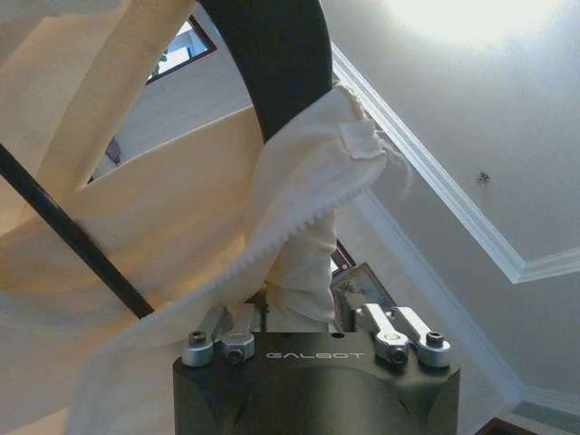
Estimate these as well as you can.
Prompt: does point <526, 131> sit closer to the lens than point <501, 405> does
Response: Yes

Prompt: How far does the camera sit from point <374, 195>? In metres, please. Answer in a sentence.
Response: The z-distance from the camera to point <374, 195> is 3.60 m.

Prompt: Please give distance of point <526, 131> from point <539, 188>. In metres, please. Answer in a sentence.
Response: Taking depth into account, point <526, 131> and point <539, 188> are 0.34 m apart.

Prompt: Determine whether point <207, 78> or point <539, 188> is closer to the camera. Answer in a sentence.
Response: The nearer to the camera, of point <207, 78> and point <539, 188>, is point <539, 188>.

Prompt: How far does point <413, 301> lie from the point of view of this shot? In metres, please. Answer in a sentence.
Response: From where the picture was taken, point <413, 301> is about 3.31 m away.

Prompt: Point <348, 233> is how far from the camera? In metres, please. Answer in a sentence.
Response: The estimated depth of point <348, 233> from the camera is 3.52 m.

